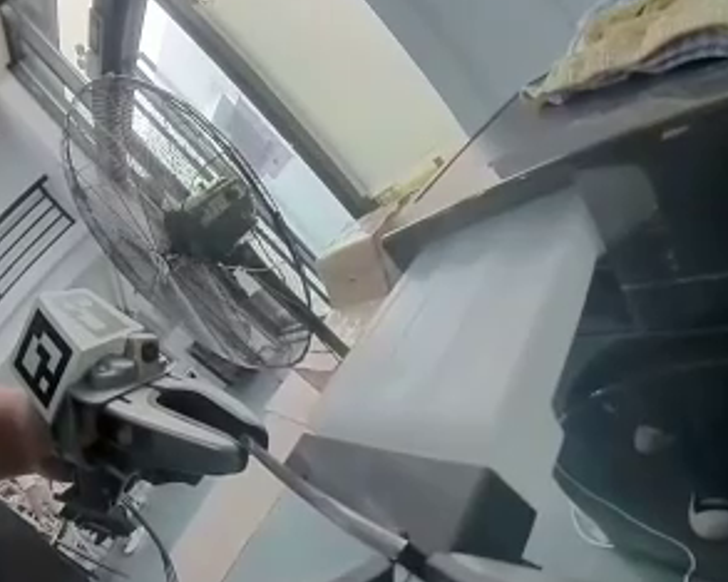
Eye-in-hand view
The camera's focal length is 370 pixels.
- point-to-point distance the spot at <699, 284>–the spot at <595, 195> (metres): 0.08
- sensor-to-spot at <595, 195> distance (metres): 0.20
- the spot at <383, 162> z distance from camera (metres): 1.77
- viewer distance to the spot at <229, 526> (metres): 1.87
- straight-line distance the spot at <98, 307> to the spot at <63, 287> (metres): 5.18
- nearer item, the spot at <63, 287> vs the spot at <277, 103>: spot at <277, 103>
